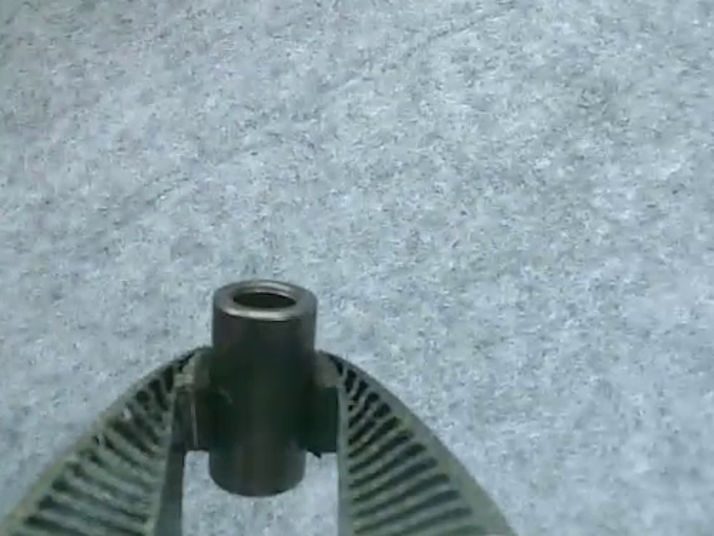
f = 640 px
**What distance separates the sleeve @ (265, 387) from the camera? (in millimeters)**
Roughly 110 mm from the viewpoint.

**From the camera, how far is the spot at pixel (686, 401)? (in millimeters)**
It's roughly 165 mm from the lens.

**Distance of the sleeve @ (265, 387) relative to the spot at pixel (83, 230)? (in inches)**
The distance is about 5.0 in.

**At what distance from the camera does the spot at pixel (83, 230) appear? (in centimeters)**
The camera is 20.9 cm from the spot at pixel (83, 230).

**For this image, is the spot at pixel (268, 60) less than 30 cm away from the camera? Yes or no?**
Yes.

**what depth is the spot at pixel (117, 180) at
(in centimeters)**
Roughly 21.5 cm from the viewpoint.

